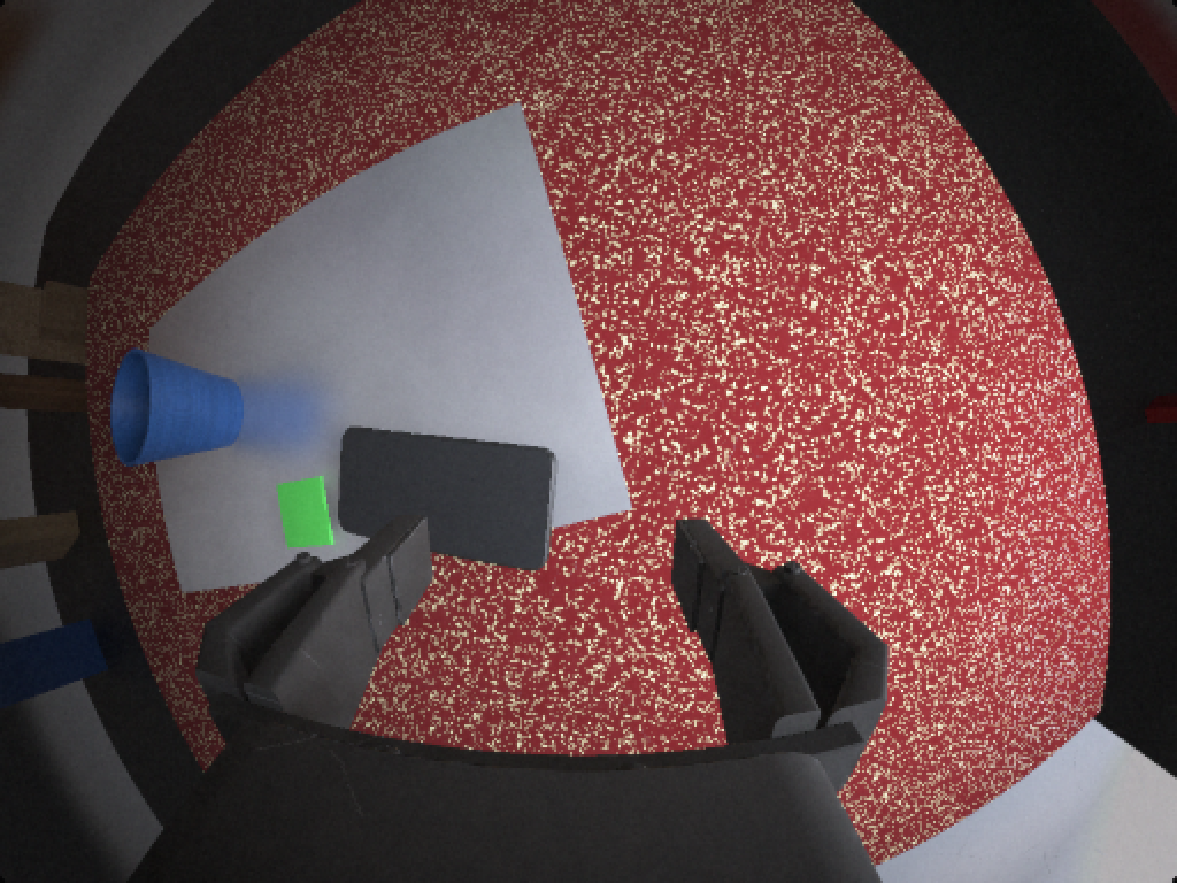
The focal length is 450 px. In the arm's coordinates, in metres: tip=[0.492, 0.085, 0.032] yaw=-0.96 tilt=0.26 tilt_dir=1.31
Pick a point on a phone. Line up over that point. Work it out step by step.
Phone: pixel (456, 493)
Where the gripper would land: (593, 507)
Gap right in the image ≈ -0.079 m
Gap up in the image ≈ 0.006 m
Image right, in the arm's axes = (cos(yaw), sin(yaw)) = (cos(-0.96), sin(-0.96)) = (0.574, -0.819)
Image up, in the arm's axes = (-sin(yaw), cos(yaw)) = (0.819, 0.574)
Move = gap right × image right + gap up × image up = -0.079 × (0.574, -0.819) + 0.006 × (0.819, 0.574) = (-0.040, 0.068) m
New position = tip + move = (0.492, 0.085) + (-0.040, 0.068) = (0.452, 0.153) m
Distance to move = √((-0.040)² + 0.068²) = 0.079 m
Lined up to begin with (within 0.02 m)? 0.079 ≥ 0.02, so no
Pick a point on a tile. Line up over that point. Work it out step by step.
Tile: pixel (304, 513)
Where the gripper would land: (593, 507)
Gap right in the image ≈ -0.207 m
Gap up in the image ≈ -0.017 m
Image right, in the arm's axes = (cos(yaw), sin(yaw)) = (cos(-0.96), sin(-0.96)) = (0.574, -0.819)
Image up, in the arm's axes = (-sin(yaw), cos(yaw)) = (0.819, 0.574)
Move = gap right × image right + gap up × image up = -0.207 × (0.574, -0.819) + (-0.017) × (0.819, 0.574) = (-0.133, 0.160) m
New position = tip + move = (0.492, 0.085) + (-0.133, 0.160) = (0.359, 0.245) m
Distance to move = √((-0.133)² + 0.160²) = 0.208 m
Lined up to begin with (within 0.02 m)? 0.208 ≥ 0.02, so no
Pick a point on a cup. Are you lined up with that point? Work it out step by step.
Cup: pixel (175, 410)
Where the gripper would land: (593, 507)
Gap right in the image ≈ -0.276 m
Gap up in the image ≈ 0.055 m
Image right, in the arm's axes = (cos(yaw), sin(yaw)) = (cos(-0.96), sin(-0.96)) = (0.574, -0.819)
Image up, in the arm's axes = (-sin(yaw), cos(yaw)) = (0.819, 0.574)
Move = gap right × image right + gap up × image up = -0.276 × (0.574, -0.819) + 0.055 × (0.819, 0.574) = (-0.113, 0.258) m
New position = tip + move = (0.492, 0.085) + (-0.113, 0.258) = (0.379, 0.343) m
Distance to move = √((-0.113)² + 0.258²) = 0.282 m
Lined up (within 0.02 m)? 0.282 ≥ 0.02, so no
